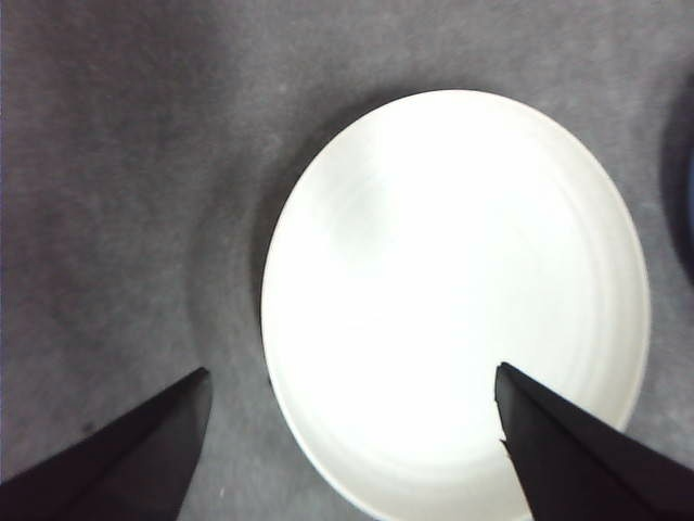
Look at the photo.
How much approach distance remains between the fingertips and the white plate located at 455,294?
approximately 123 mm
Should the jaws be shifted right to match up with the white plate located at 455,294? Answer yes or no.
yes
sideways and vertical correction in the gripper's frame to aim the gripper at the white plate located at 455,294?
right: 50 mm; down: 32 mm
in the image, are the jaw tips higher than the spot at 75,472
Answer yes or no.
yes
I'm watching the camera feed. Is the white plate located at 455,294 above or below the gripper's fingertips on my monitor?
above
